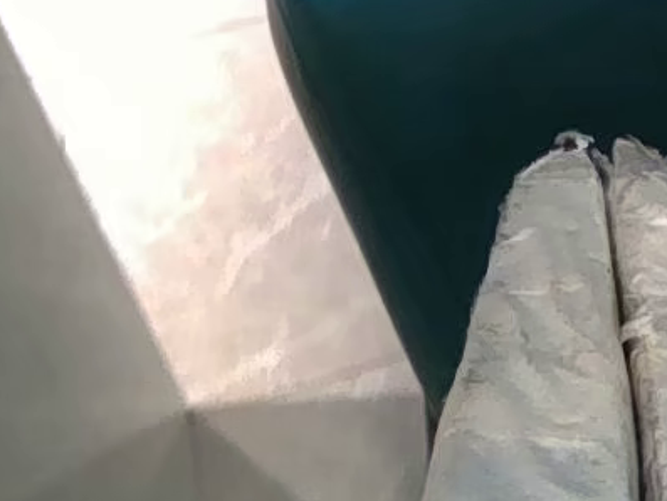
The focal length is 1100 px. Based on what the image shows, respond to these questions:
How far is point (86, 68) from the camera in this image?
1.50 m

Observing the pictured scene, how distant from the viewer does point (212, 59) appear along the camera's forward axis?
1474 millimetres

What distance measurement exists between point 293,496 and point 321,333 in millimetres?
188

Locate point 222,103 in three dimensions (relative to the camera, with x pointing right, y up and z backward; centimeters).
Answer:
(-13.3, 18.6, -140.2)

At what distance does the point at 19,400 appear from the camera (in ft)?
1.98

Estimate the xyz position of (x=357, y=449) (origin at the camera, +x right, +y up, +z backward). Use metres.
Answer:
(0.024, -0.181, -1.004)

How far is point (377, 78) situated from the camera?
0.34 meters

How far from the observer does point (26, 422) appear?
598 mm

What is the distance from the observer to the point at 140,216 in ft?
4.21

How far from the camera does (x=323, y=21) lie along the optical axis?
366mm

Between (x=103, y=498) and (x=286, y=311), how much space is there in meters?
0.46

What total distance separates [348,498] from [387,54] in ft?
2.24

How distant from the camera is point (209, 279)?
1.20 metres

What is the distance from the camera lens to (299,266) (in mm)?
1182

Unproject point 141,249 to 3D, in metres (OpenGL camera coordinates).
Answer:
(-0.204, 0.003, -1.239)
